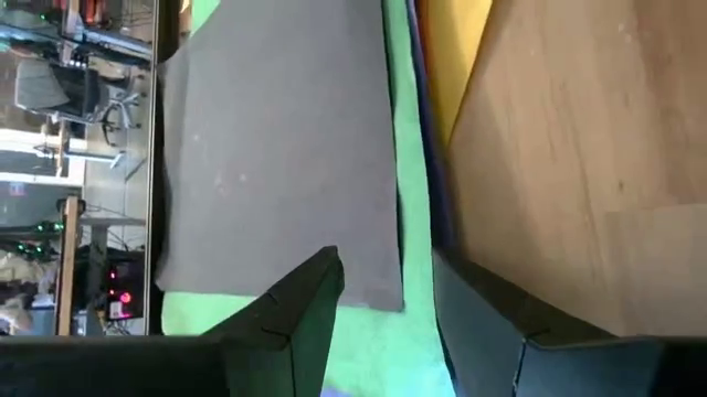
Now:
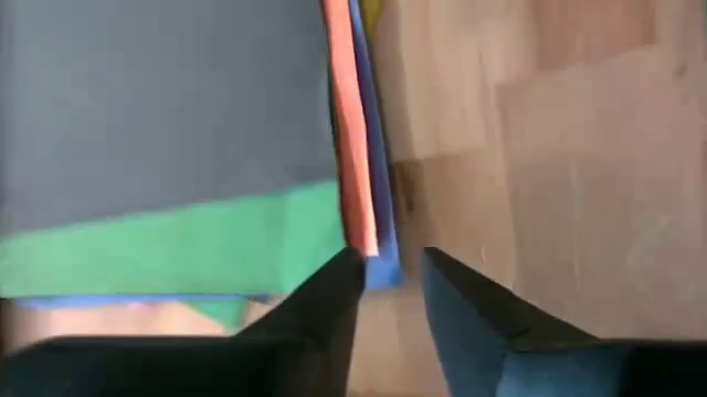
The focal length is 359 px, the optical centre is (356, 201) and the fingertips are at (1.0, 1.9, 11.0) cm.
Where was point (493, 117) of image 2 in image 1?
[599, 243]
